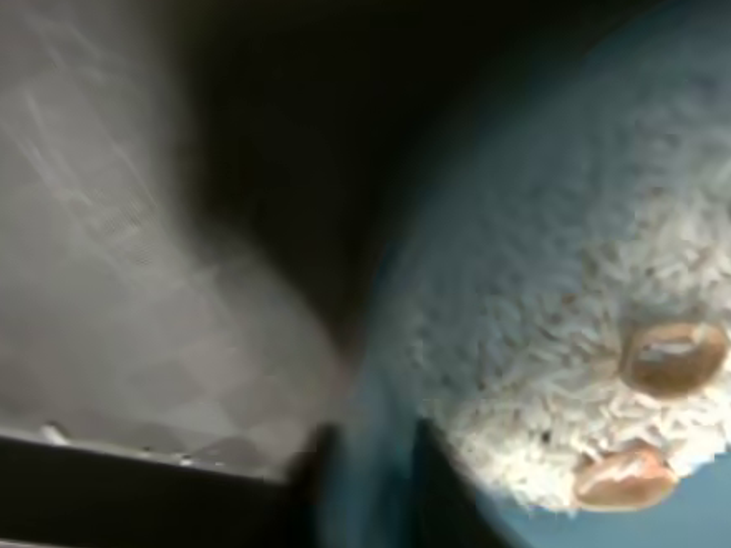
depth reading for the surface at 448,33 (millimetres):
79
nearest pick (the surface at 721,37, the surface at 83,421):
surface at 721,37
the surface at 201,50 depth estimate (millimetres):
75
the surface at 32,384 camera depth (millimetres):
100
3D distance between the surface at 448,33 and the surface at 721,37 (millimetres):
45
